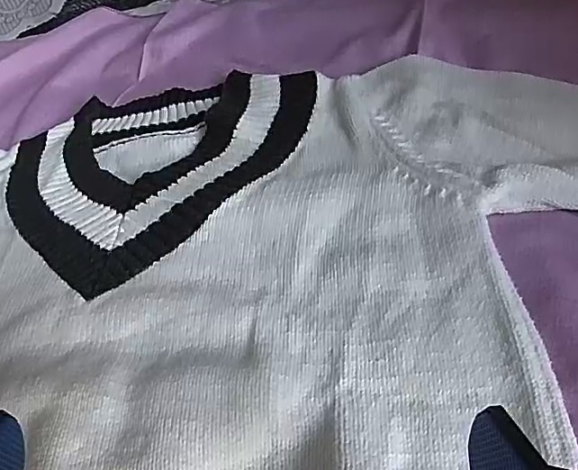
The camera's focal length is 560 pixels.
Which of the two, the black-and-white striped V-neck at (156, 177) or the point at (511, 166), is further from the camera? Reply in plain English.

Out of the black-and-white striped V-neck at (156, 177) and the point at (511, 166), the one further from the camera is the black-and-white striped V-neck at (156, 177).

Which of the two, the point at (379, 232) or the white knit sweater at (246, 411), is further from the camera? Reply in plain English.

Out of the point at (379, 232) and the white knit sweater at (246, 411), the one further from the camera is the point at (379, 232).

Which of the two, the point at (230, 77) or the point at (386, 228), is further from the camera? Reply in plain English.

Out of the point at (230, 77) and the point at (386, 228), the one further from the camera is the point at (230, 77).

Which of the two, the point at (133, 4) or the point at (510, 248), is further from the camera? Reply in plain English.

Out of the point at (133, 4) and the point at (510, 248), the one further from the camera is the point at (133, 4).

camera to the point at (147, 103) distance pls
I need it in centimetres. Roughly is fine. Reply in plain English.

The photo places the point at (147, 103) at a depth of 35 centimetres.

The white knit sweater at (246, 411) to the black-and-white striped V-neck at (156, 177), how far in centimetres? Roughly is fine. Reply in plain English.

As the crow flies, the white knit sweater at (246, 411) to the black-and-white striped V-neck at (156, 177) is 15 centimetres.

Distance of the point at (147, 103) relative to the point at (510, 248) in centimetres? Roughly is fine. Reply in plain English.

distance from the point at (510, 248) to the point at (147, 103) is roughly 26 centimetres

How far is the point at (386, 228) to the point at (133, 4) in centimetres? Roughly is fine. Reply in plain English.

The point at (386, 228) and the point at (133, 4) are 58 centimetres apart.

